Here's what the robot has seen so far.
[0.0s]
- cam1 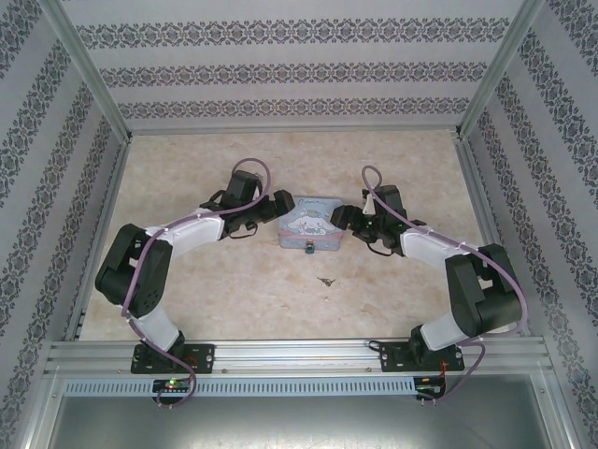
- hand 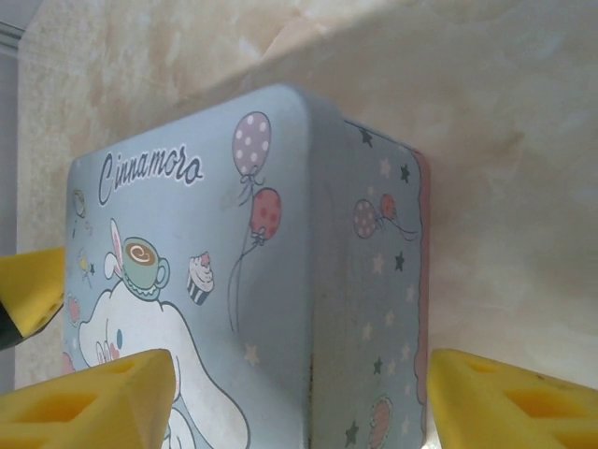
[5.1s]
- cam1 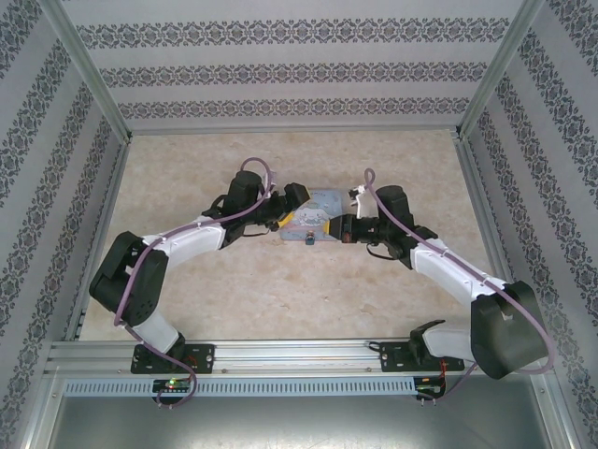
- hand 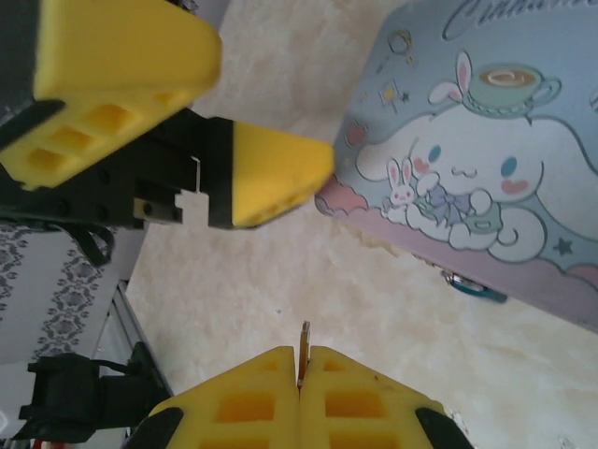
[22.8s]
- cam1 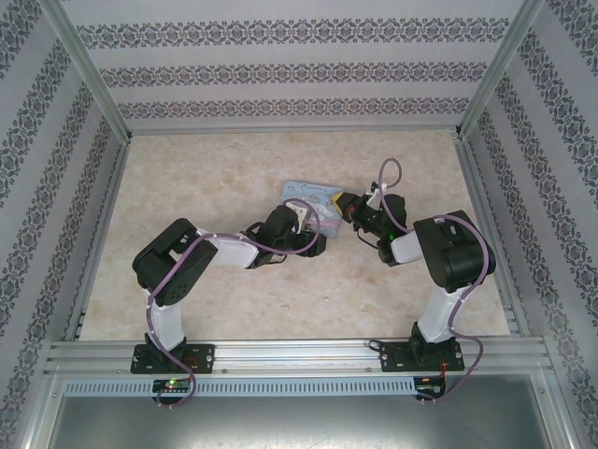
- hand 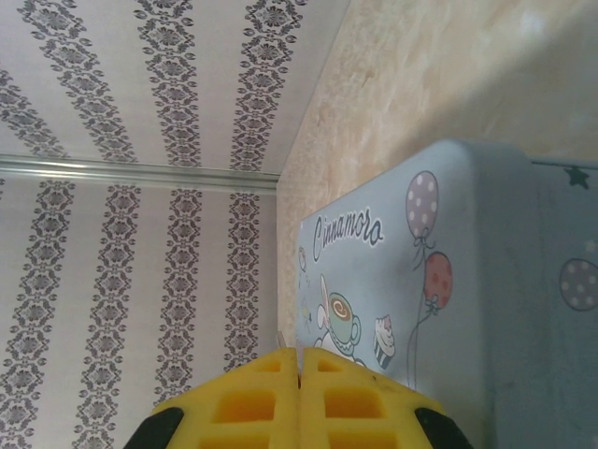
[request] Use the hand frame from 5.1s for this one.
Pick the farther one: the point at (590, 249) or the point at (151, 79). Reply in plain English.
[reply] The point at (590, 249), I'd say.
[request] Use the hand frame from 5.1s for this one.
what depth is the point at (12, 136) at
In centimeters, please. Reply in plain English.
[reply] About 8.2 cm.
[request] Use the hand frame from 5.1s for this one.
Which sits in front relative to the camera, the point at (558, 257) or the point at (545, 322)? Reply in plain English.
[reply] That's the point at (558, 257).
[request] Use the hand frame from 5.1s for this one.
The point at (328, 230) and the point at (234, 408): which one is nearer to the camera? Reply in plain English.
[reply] It looks like the point at (234, 408) is nearer.
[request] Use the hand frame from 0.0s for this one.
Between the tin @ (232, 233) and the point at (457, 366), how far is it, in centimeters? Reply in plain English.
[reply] It comes to 6.4 cm.
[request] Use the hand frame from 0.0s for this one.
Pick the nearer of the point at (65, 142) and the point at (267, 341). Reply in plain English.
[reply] The point at (267, 341) is closer to the camera.
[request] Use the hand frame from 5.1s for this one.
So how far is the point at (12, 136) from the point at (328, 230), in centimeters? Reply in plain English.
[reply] About 25.6 cm apart.
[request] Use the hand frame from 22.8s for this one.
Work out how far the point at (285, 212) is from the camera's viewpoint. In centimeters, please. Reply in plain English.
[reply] Approximately 71.3 cm.
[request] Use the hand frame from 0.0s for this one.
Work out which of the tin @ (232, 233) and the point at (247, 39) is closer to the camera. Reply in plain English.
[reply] The tin @ (232, 233).
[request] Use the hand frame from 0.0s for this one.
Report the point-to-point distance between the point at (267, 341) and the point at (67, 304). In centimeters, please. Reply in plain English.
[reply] roughly 15.4 cm
